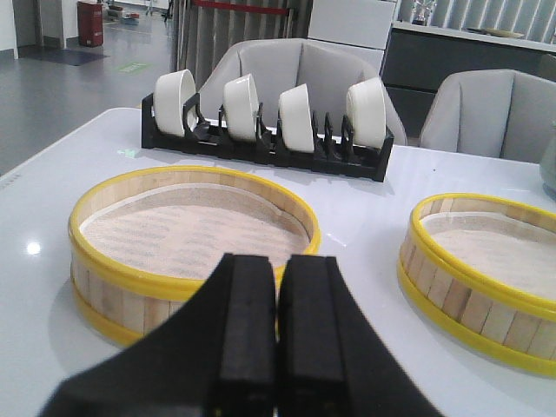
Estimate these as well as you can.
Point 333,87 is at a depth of 102.7 centimetres.
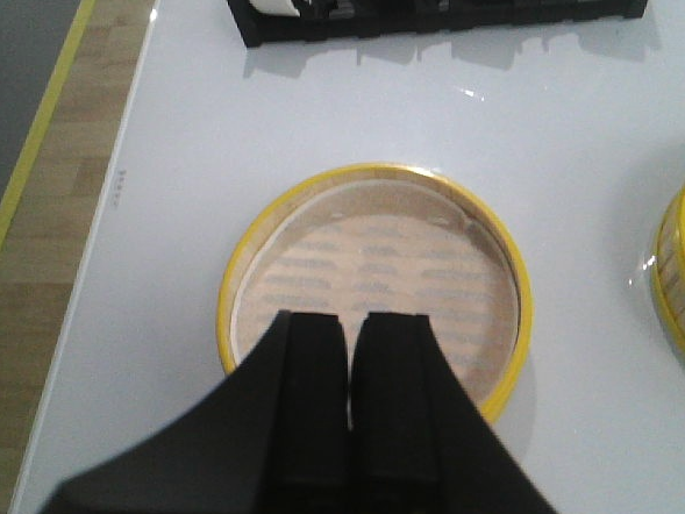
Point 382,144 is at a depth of 53.1 centimetres.
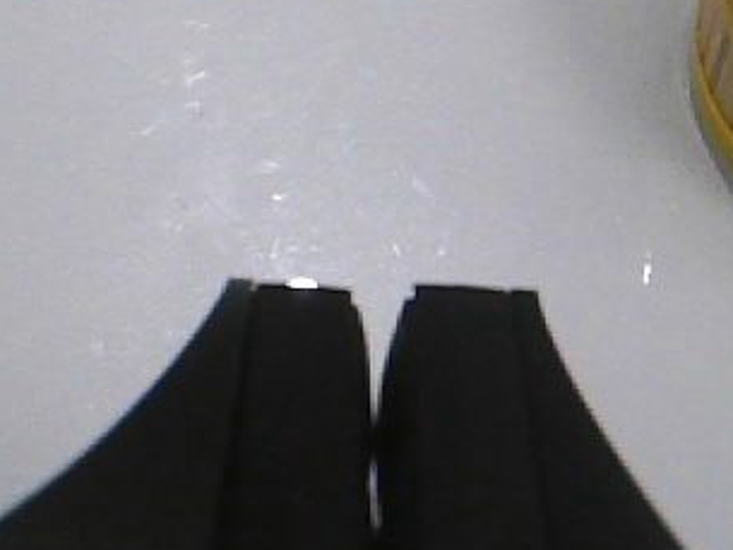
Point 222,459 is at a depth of 8.8 centimetres.
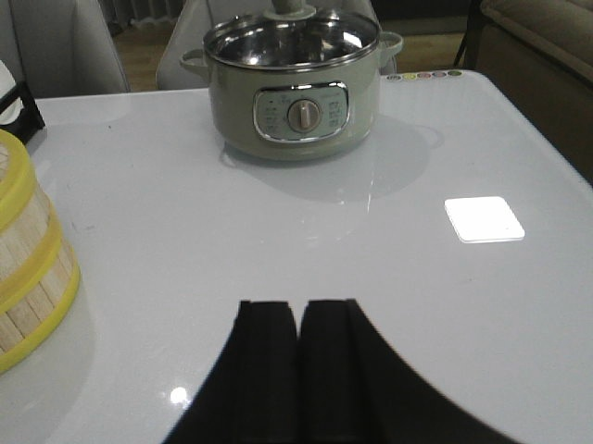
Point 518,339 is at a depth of 39.8 centimetres.
